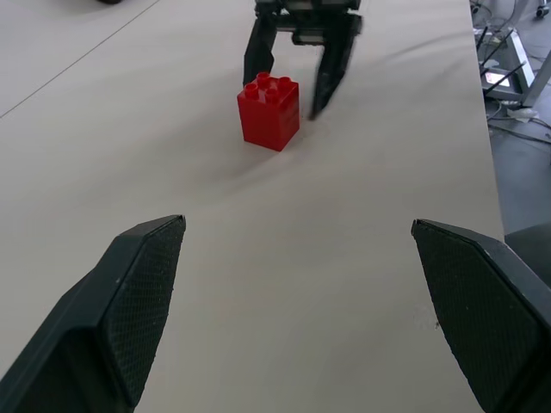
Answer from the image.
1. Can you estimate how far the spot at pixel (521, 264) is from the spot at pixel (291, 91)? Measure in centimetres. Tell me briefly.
Estimated: 20 cm.
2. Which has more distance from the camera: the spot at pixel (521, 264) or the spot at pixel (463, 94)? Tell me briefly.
the spot at pixel (463, 94)
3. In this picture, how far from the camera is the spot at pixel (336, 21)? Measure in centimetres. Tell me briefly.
Roughly 24 cm from the viewpoint.
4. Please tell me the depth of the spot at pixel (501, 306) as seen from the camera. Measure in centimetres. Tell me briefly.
Depth: 6 cm.
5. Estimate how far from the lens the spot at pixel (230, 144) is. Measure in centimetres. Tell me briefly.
It's about 27 cm away.
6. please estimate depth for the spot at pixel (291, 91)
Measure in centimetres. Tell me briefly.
About 24 cm from the camera.
